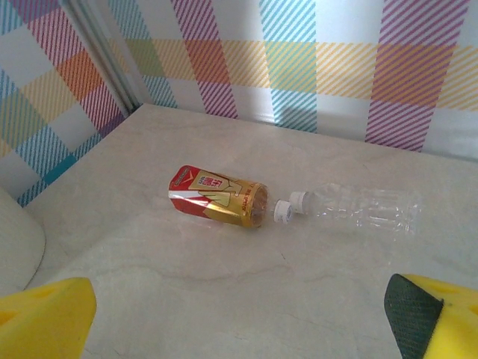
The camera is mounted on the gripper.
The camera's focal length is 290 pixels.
Operator: camera to the red-and-gold labelled bottle @ <216, 197> distance pls
Use m.
Robot: 0.410
